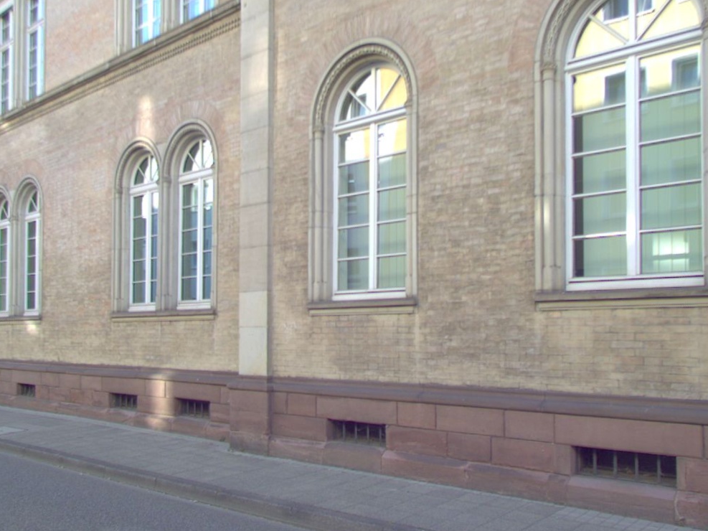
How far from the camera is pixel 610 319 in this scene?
20.2ft

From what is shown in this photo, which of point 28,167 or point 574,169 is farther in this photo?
point 28,167

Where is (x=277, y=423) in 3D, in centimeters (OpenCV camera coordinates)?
(-93, 185, 850)

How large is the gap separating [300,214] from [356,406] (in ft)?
7.73

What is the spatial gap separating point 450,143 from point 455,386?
2356mm

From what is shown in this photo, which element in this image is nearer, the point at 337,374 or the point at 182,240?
the point at 337,374

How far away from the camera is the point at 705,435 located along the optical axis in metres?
5.55

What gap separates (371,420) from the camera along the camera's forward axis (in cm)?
756

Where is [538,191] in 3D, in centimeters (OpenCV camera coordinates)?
(165, -63, 665)

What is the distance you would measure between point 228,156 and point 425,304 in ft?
13.5

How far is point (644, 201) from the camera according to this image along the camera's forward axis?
6.31 metres

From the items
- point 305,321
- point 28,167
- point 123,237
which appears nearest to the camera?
point 305,321

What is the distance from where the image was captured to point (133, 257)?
11919 mm

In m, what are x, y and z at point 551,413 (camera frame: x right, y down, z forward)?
(1.72, 1.26, 6.32)

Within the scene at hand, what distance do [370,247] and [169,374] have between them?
3947 mm

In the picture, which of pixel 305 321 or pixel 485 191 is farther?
pixel 305 321

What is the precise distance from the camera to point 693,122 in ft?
21.3

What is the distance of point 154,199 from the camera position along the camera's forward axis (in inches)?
462

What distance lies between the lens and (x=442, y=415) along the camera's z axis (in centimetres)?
704

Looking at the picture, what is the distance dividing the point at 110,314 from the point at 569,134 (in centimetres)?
796

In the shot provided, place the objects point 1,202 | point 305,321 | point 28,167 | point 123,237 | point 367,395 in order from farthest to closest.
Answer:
1. point 1,202
2. point 28,167
3. point 123,237
4. point 305,321
5. point 367,395

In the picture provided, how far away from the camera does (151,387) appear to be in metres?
10.7

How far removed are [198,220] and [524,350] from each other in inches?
230
